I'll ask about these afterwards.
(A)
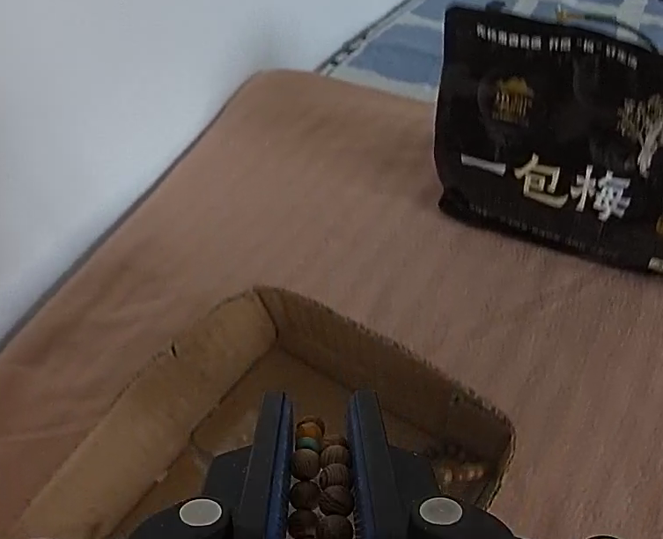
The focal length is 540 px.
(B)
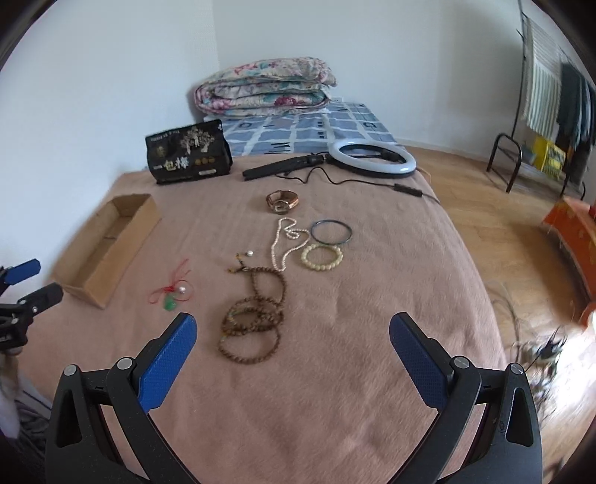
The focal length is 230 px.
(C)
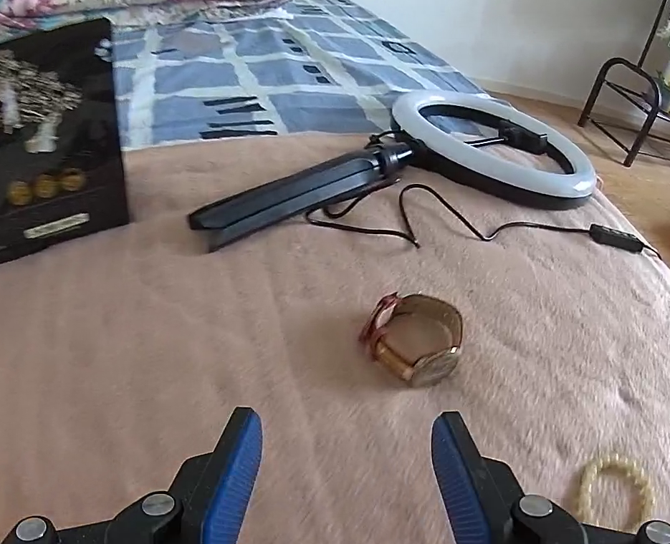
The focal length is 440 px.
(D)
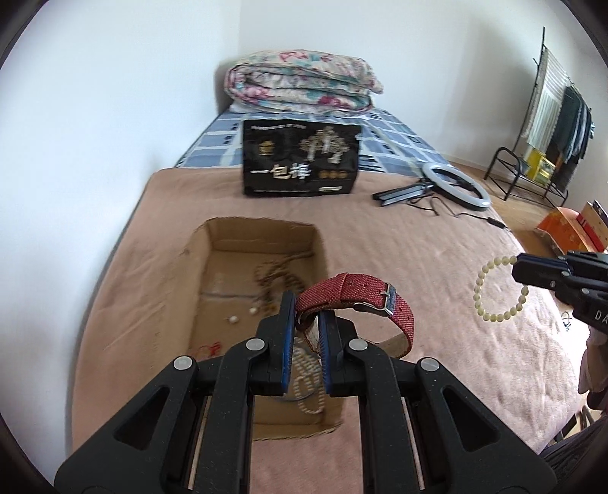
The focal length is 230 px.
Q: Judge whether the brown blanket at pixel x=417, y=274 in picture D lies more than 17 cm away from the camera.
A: Yes
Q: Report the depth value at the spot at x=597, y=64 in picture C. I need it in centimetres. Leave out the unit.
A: 166.6
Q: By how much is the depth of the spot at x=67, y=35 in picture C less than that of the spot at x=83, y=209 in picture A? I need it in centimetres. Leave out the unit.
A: 20.7
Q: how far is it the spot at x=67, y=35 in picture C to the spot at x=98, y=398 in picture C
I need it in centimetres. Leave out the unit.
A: 21.7
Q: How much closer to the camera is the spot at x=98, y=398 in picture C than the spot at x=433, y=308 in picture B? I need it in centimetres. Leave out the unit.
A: 6.5
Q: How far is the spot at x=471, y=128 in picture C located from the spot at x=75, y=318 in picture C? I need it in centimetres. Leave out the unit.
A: 49.1
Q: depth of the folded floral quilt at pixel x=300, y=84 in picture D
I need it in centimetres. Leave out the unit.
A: 89.8
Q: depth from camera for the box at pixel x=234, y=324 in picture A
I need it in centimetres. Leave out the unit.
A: 29.8
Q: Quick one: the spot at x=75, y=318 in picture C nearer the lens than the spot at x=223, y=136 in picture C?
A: Yes
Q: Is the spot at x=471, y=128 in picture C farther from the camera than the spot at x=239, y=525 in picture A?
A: Yes
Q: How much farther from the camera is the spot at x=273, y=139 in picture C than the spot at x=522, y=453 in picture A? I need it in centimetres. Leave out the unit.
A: 13.7
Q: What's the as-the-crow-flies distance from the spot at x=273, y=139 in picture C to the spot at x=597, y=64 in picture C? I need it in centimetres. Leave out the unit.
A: 200.9
